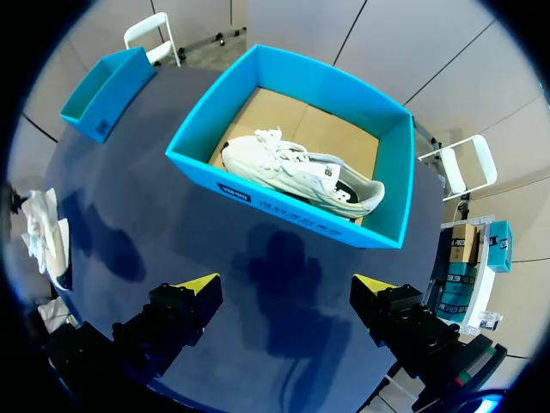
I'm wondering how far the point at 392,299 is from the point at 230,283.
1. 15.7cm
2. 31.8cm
2.
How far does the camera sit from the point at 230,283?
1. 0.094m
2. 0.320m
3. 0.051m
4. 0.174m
2.
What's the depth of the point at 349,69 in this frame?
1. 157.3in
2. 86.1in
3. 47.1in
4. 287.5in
3.
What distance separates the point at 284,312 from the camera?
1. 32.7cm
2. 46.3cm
1.
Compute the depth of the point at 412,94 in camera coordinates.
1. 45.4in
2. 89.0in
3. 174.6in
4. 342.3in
1.
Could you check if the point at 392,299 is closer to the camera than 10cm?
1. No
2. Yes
2.
